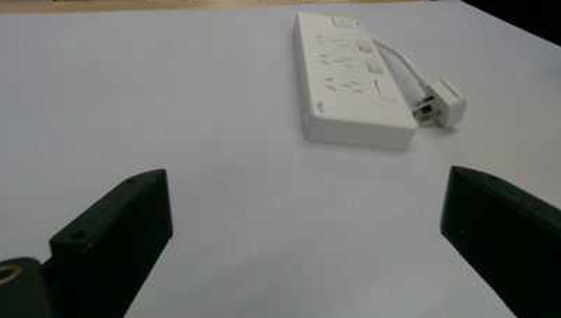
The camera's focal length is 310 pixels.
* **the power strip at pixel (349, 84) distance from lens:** 27.0cm
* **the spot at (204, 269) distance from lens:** 15.9cm
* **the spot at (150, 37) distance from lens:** 33.0cm
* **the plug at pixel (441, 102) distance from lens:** 27.0cm
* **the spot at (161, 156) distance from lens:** 21.1cm
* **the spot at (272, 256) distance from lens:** 17.0cm
